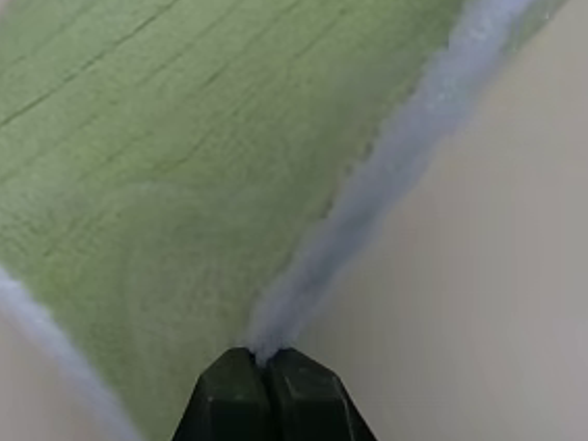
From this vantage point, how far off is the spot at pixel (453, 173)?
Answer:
Approximately 22.6 centimetres.
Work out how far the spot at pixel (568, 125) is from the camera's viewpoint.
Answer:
Approximately 22.3 centimetres.
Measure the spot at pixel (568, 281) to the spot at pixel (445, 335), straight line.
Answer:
Approximately 3.3 centimetres.
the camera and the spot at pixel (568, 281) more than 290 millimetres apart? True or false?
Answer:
False.
